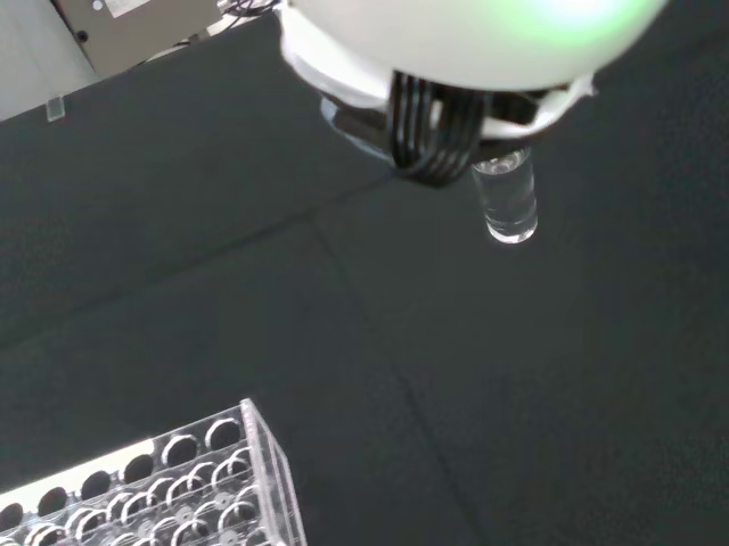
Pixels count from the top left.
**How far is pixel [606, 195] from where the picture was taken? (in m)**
Roughly 0.52 meters

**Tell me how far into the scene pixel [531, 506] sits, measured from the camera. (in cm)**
Roughly 39 centimeters

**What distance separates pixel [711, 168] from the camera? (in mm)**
Roughly 520 millimeters

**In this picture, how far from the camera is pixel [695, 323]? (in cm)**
Roughly 44 centimeters

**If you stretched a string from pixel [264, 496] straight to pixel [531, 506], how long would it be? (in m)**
Roughly 0.15 meters

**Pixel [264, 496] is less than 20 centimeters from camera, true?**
No

